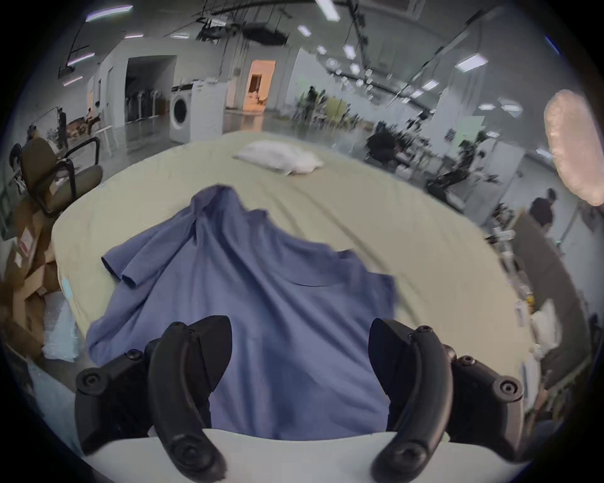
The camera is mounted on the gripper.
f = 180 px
The distance from the camera to point (445,236) is 0.51 meters.
From the camera's viewpoint, the farther of point (169,289) and point (346,181) is point (346,181).
Comparing point (409,261) and point (395,161), the more distant object is point (395,161).
From point (445,236) to point (169,289) it is 0.77 meters.
